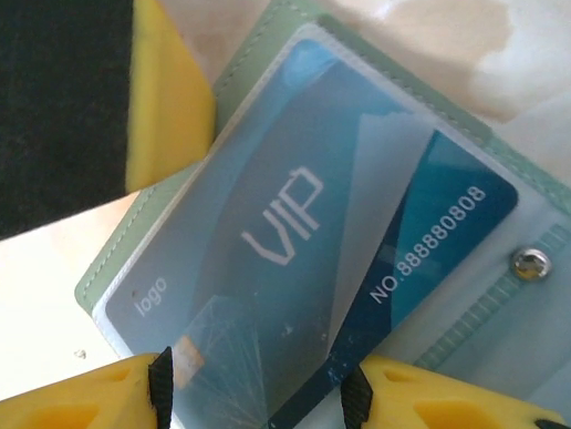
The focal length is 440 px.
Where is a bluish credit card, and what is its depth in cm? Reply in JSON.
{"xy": [333, 207], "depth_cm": 9.1}
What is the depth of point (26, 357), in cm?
14.8
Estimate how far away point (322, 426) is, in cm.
9.7
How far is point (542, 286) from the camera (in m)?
0.084
